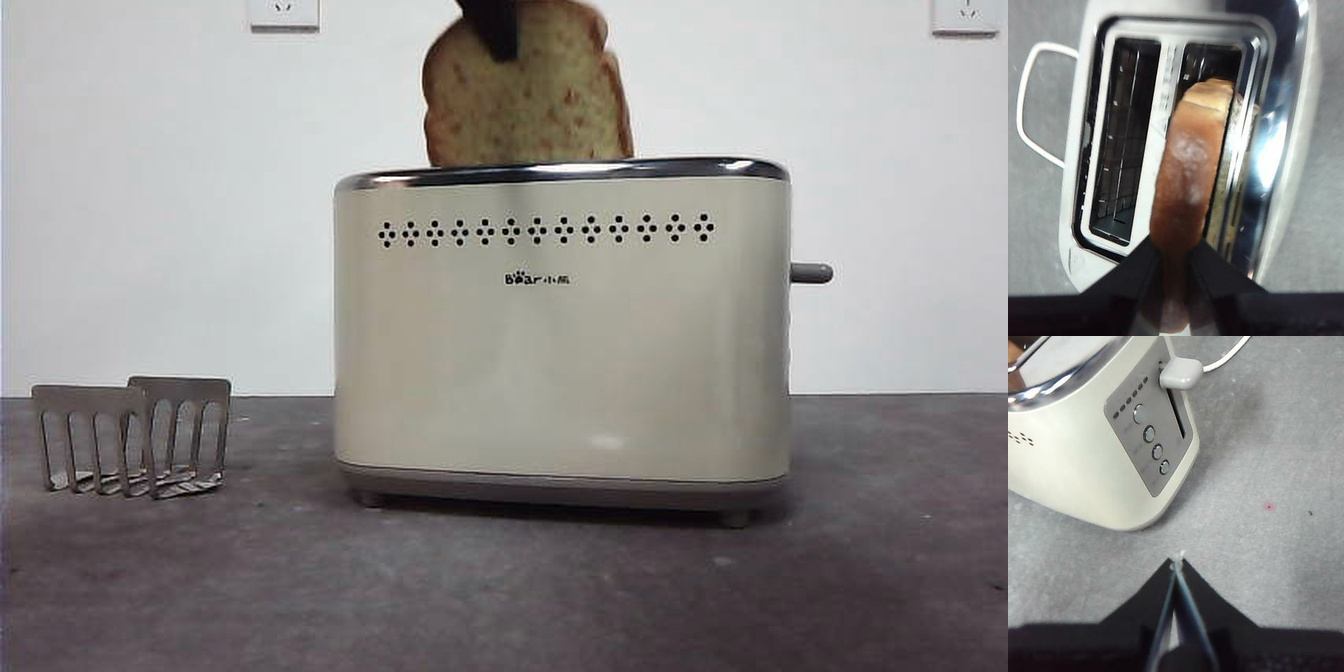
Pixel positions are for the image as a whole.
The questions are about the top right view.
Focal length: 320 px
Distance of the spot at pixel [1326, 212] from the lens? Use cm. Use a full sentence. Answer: In this image, the depth of the spot at pixel [1326, 212] is roughly 33.1 cm.
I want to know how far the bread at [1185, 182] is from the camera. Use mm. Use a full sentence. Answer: The distance from the camera to the bread at [1185, 182] is 94 mm.
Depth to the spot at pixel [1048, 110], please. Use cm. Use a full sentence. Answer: The spot at pixel [1048, 110] is at a depth of 48.9 cm.
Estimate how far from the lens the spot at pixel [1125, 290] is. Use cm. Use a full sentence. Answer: The estimated depth of the spot at pixel [1125, 290] from the camera is 8.0 cm.
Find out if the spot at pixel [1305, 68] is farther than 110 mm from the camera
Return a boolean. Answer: True
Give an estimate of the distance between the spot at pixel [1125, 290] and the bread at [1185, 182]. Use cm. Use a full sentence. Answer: In the real scene, the spot at pixel [1125, 290] and the bread at [1185, 182] are separated by 3.4 cm, point to point.
